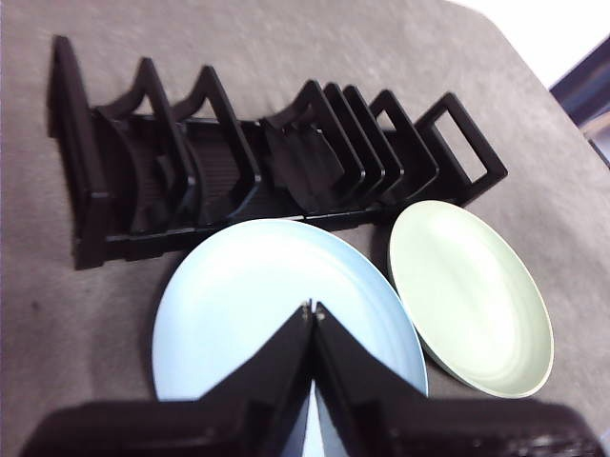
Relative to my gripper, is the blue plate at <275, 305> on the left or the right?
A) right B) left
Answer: B
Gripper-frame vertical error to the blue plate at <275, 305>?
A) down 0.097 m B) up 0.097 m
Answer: A
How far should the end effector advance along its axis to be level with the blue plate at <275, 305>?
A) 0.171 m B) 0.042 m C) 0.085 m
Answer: A
